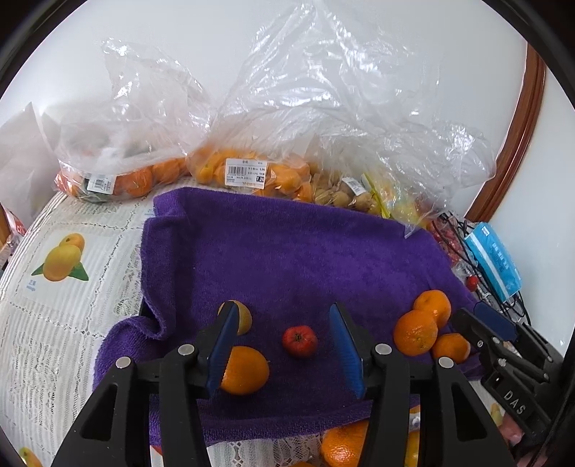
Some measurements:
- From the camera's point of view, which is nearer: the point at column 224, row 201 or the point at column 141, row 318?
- Going with the point at column 141, row 318.
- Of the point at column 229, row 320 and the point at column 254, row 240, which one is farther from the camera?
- I'd go with the point at column 254, row 240.
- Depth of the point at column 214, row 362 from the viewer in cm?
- The depth is 6.9 cm.
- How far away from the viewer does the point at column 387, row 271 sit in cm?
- Somewhere near 24.3 cm.
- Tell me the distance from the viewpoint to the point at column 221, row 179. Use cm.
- Close to 27.9 cm.
